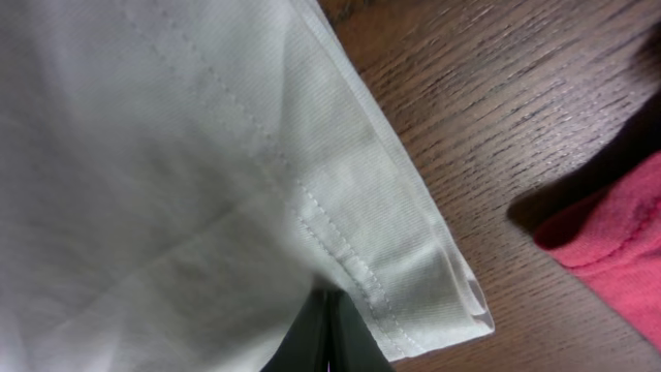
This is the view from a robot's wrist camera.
[INFO] sideways move to the white fabric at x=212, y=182: Left by 3 centimetres.
[INFO] lateral and vertical TCP move to the red cloth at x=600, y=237: Right by 6 centimetres / up by 3 centimetres.
[INFO] required vertical end effector shift to the white fabric, wrist frame: Up by 4 centimetres.
[INFO] range to the red cloth: 7 centimetres.
